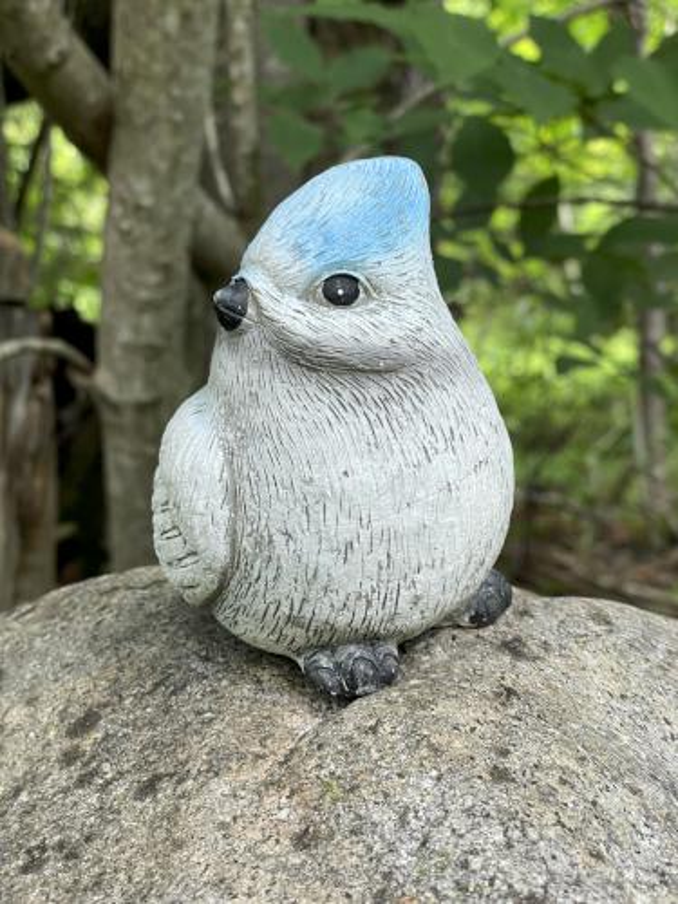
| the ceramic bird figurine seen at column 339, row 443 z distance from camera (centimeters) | 67.1 |
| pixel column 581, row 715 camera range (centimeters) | 69.8 |
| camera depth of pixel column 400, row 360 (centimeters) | 67.6 |
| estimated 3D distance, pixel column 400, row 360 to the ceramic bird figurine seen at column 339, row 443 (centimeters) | 4.3 |
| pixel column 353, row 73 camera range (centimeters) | 93.4 |
